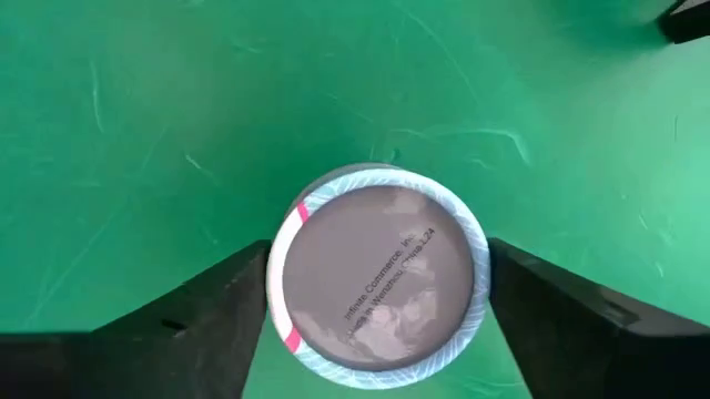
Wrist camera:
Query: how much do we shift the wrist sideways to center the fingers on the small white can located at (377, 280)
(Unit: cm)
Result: 0.4 centimetres left
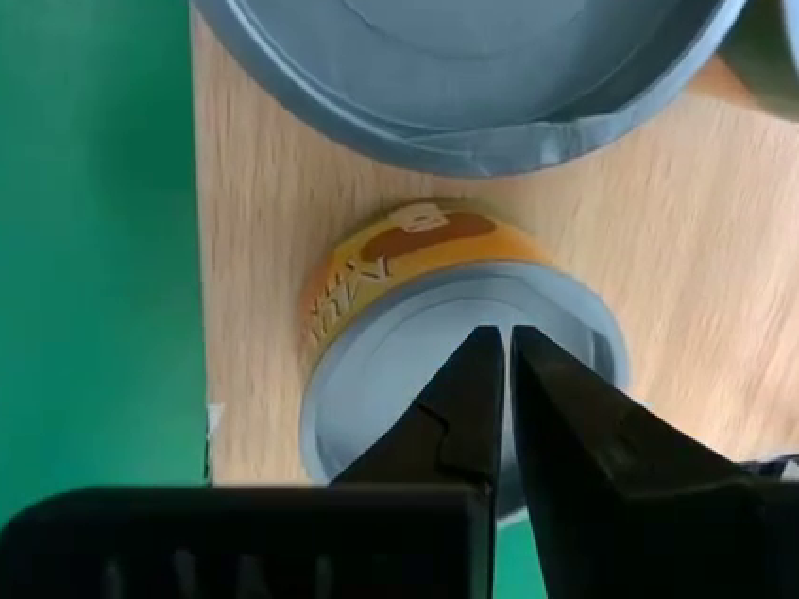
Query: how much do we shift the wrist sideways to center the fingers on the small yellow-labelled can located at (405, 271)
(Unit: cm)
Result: 2.0 centimetres left
